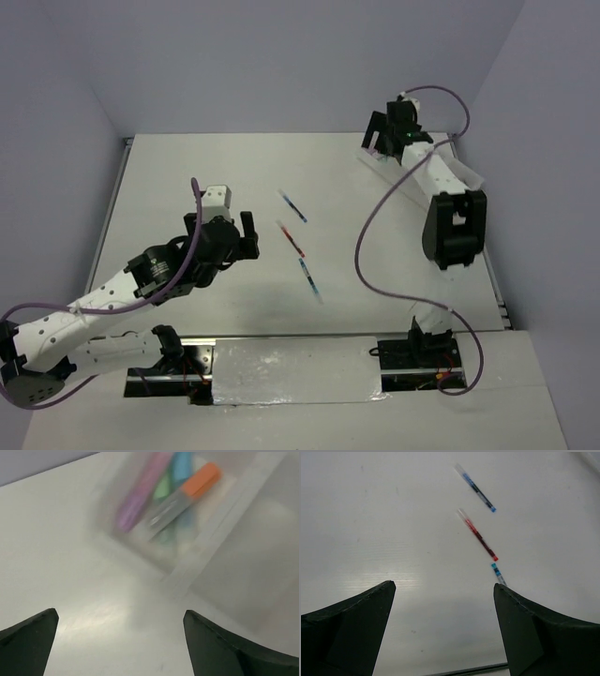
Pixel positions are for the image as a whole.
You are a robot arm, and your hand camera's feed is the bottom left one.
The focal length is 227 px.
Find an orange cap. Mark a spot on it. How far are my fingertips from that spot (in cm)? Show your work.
Where the fingertips would meet: pixel (119, 614), depth ≈ 14.9 cm
Orange cap: pixel (192, 487), depth ≈ 25.2 cm
Ahead = object depth - fingertip depth = 25.2 - 14.9 = 10.3 cm
Right of the fingertips ≈ 7.8 cm
Down from the fingertips ≈ -13.0 cm
Distance = √(ahead² + right² + down²) = √(10.3² + 7.8² + (-13.0)²) = 18.3 cm
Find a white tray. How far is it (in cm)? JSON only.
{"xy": [261, 553], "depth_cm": 26.5}
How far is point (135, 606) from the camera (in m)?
0.293
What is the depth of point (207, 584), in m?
0.275
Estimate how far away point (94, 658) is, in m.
0.302
